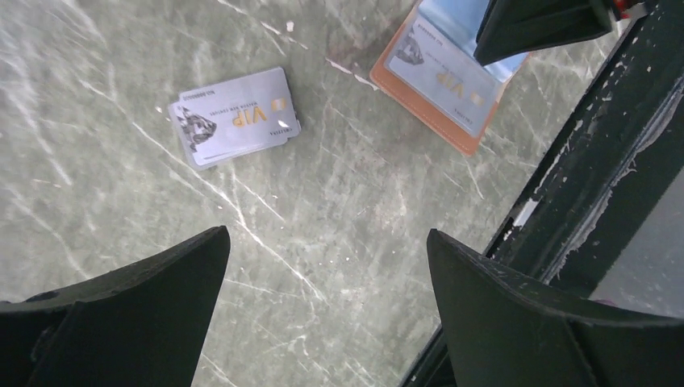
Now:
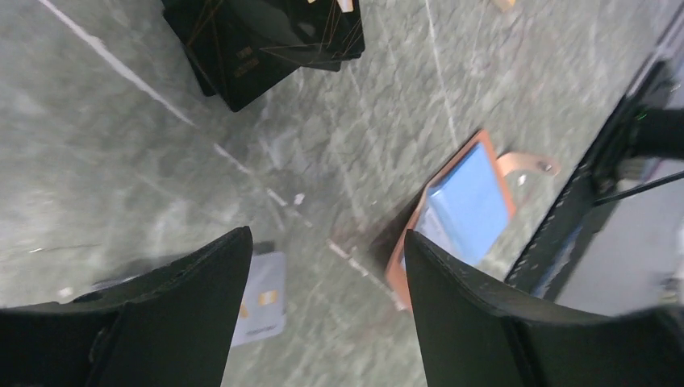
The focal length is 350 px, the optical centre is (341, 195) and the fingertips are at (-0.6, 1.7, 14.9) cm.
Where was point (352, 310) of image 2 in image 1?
[371, 124]
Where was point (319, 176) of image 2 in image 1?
[301, 4]
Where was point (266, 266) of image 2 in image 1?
[271, 79]
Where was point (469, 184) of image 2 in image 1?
out of view
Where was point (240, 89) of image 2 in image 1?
out of view
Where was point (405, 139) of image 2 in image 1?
out of view
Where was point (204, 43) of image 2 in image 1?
out of view
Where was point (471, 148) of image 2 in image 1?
out of view
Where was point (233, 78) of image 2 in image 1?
out of view
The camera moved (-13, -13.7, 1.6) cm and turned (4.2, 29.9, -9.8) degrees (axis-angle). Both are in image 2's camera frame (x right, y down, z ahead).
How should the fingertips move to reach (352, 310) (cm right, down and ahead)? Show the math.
Same point in image 1: (371, 124)
Lens distortion: small
Without the rotation = (371, 124) rotated by (-4.2, -29.9, 9.8) degrees = (191, 136)
Shift in y = 136 - 310 = -174 px
Pixels from centre = 136 - 195 = -59 px
Depth = (focal length * move down - pixels from centre * move ahead) / shift = (350 * (-13.7) - (-59) * 1.6) / (-174) = (-4795 - (-94.4)) / (-174) = -4700.6 / (-174) = 27.0 cm
Right of the camera = (x - centre x) * depth / focal length = (352 - 341) * 27.0 / 350 = 0.8 cm
Down from the camera = (y - centre y) * depth / focal length = (310 - 195) * 27.0 / 350 = 8.9 cm
Offset = (right, down, depth) - fingertips = (0.8, 8.9, 27.0) - (-0.6, 1.7, 14.9) = (1.4, 7.2, 12.1) cm
Between the fingers? no
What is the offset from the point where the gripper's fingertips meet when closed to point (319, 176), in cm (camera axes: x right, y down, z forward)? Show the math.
Same point in image 1: (301, 4)
Lens distortion: small
Without the rotation = (301, 4) rotated by (-4.2, -29.9, 9.8) degrees = (132, -19)
Shift in y = -19 - 176 = -195 px
Pixels from centre = -19 - 195 = -214 px
Depth = (focal length * move down - pixels from centre * move ahead) / shift = (350 * (-13.7) - (-214) * 1.6) / (-195) = (-4795 - (-342.4)) / (-195) = -4452.6 / (-195) = 22.8 cm
Right of the camera = (x - centre x) * depth / focal length = (319 - 341) * 22.8 / 350 = -1.4 cm
Down from the camera = (y - centre y) * depth / focal length = (176 - 195) * 22.8 / 350 = -1.2 cm
Offset = (right, down, depth) - fingertips = (-1.4, -1.2, 22.8) - (-0.6, 1.7, 14.9) = (-0.8, -2.9, 7.9) cm
Between the fingers? no
